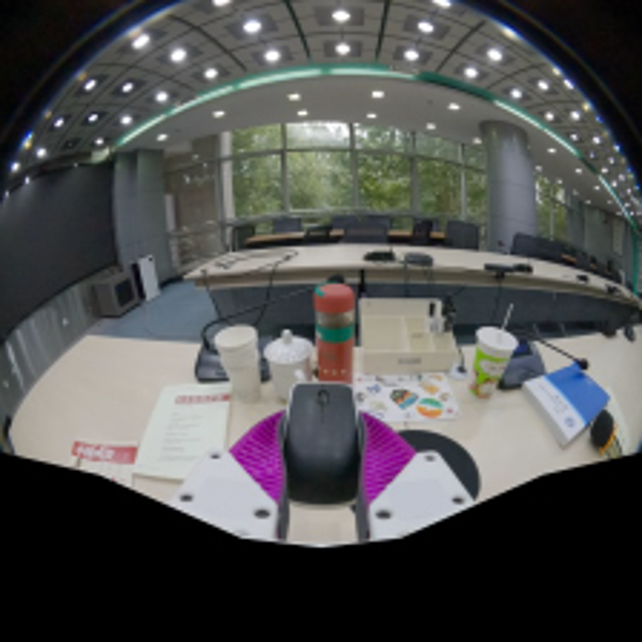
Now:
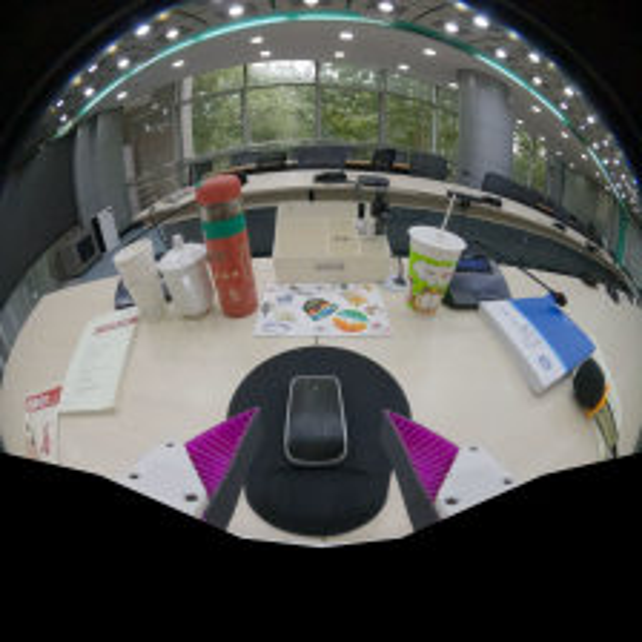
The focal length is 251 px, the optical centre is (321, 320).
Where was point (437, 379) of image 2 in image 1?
[495, 448]
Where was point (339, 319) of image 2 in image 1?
[421, 407]
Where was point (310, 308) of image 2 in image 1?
[397, 397]
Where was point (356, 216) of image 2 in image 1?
[427, 314]
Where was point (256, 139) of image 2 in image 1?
[293, 202]
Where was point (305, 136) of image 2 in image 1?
[340, 202]
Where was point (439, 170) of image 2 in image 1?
[472, 237]
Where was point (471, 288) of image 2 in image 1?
[516, 369]
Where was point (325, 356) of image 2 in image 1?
[416, 438]
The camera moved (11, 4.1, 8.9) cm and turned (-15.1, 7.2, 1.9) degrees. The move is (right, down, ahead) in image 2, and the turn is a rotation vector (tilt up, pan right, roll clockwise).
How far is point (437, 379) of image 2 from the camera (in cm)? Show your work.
Match in image 1: (495, 448)
Lens distortion: too large to triangulate
Depth by eye ≈ 30.5 cm
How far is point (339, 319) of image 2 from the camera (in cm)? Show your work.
Match in image 1: (421, 407)
Lens distortion: too large to triangulate
Depth by eye ≈ 39.9 cm
